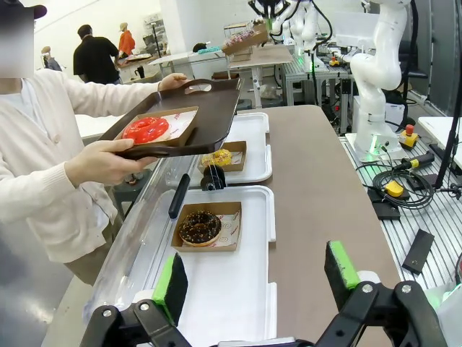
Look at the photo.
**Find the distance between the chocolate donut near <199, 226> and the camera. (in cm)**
56.0 cm

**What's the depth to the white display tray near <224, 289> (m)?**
0.452 m

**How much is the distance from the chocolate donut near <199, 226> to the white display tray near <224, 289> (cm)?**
15.7 cm

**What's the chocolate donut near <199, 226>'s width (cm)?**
9.6 cm

